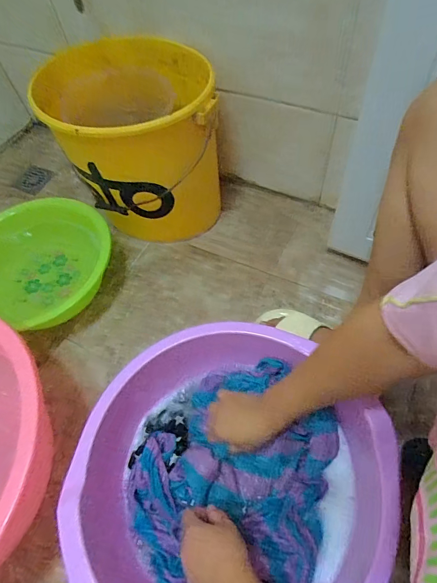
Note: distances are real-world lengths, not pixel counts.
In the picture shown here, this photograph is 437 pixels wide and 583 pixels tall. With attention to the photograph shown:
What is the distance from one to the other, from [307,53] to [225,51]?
146 millimetres

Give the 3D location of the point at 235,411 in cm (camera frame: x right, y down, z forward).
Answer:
(2.4, 16.6, 50.0)

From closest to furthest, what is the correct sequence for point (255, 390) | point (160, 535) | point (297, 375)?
1. point (297, 375)
2. point (160, 535)
3. point (255, 390)

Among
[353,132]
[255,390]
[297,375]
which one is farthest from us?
[353,132]

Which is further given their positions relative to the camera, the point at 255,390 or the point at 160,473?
the point at 255,390

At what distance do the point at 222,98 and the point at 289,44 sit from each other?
0.161 m

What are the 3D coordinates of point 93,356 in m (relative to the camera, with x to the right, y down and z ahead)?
(-0.247, 0.129, 0.716)

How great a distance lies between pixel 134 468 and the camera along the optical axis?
21.33 inches

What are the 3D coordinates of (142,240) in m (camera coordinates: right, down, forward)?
(-0.177, -0.119, 0.843)

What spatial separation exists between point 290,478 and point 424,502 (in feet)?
0.830

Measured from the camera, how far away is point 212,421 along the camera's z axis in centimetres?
52.6

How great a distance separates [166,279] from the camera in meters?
0.794

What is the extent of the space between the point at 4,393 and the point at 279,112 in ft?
2.451

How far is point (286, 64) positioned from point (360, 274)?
0.477m

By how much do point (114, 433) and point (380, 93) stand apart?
708 millimetres

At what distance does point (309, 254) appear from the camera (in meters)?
0.892

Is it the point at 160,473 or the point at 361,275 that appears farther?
the point at 361,275

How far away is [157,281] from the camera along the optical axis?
2.611 ft

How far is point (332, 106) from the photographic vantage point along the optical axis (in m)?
0.655

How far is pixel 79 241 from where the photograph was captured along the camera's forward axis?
806 mm

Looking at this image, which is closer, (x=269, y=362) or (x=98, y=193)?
(x=269, y=362)

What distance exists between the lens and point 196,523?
421 mm

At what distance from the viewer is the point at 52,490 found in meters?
0.587
